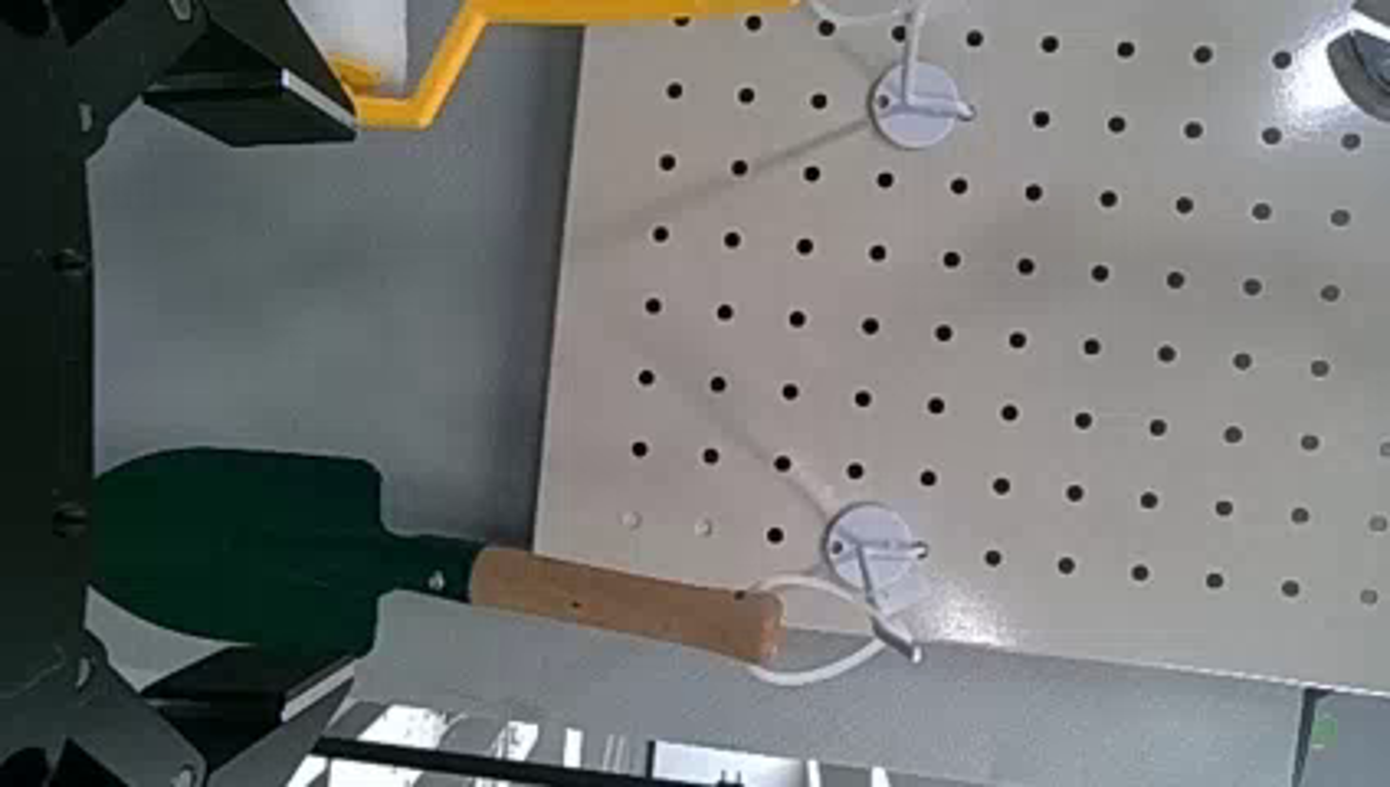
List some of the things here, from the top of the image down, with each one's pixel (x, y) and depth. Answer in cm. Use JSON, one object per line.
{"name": "white wall hook", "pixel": [919, 109], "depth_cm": 27.6}
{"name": "yellow plastic object", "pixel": [411, 119], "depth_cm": 20.7}
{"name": "white pegboard", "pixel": [1112, 345], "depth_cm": 27.6}
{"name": "white wall hook", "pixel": [870, 545], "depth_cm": 28.1}

